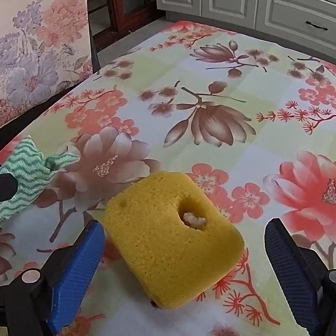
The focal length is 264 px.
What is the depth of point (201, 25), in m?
0.33
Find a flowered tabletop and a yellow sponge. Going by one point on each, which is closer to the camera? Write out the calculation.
Flowered tabletop: at (332, 141), depth ≈ 19.4 cm
Yellow sponge: at (172, 245), depth ≈ 11.7 cm
Compare the depths: 11.7 < 19.4
Closer: yellow sponge
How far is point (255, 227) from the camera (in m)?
0.15
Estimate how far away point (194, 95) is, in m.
0.23
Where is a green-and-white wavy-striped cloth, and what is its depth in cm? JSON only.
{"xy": [25, 181], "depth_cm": 15.5}
